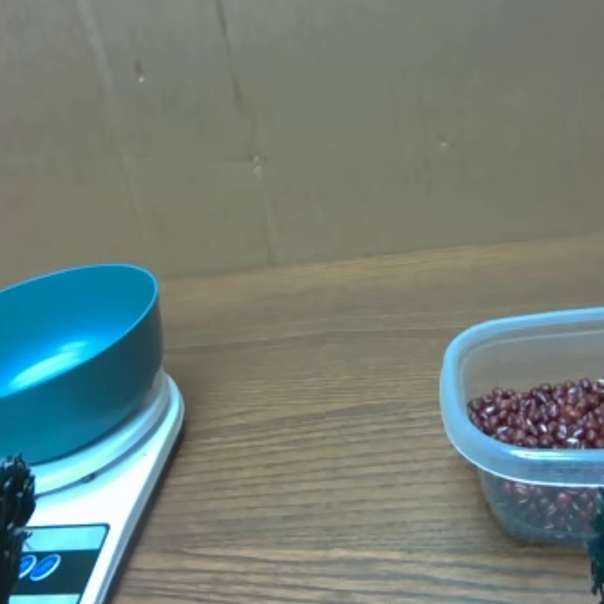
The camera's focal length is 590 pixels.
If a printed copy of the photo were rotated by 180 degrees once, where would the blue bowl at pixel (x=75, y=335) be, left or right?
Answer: right
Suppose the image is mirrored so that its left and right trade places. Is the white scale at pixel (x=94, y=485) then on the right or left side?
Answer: right
